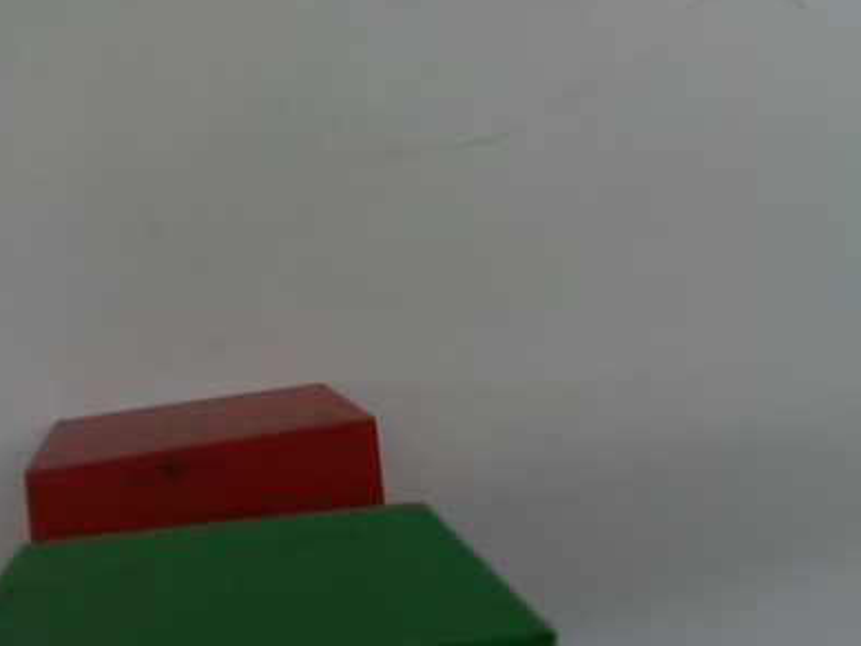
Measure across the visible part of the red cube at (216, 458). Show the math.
Real size: about 5.8 cm
Edge pixels: (28, 479), (378, 441)
Size in the image = sqrt((378 - 28)^2 + (479 - 441)^2) = 352 px
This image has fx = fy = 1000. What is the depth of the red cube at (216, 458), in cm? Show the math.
Depth = focal length * real size / size in the image = 1000 * 5.8 / 352 = 16.5 cm
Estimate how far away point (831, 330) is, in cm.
20.0
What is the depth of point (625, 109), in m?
0.194
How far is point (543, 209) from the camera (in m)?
0.194
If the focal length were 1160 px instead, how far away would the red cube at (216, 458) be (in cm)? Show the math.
Depth = focal length * real size / size in the image = 1160 * 5.8 / 352 = 19.1 cm
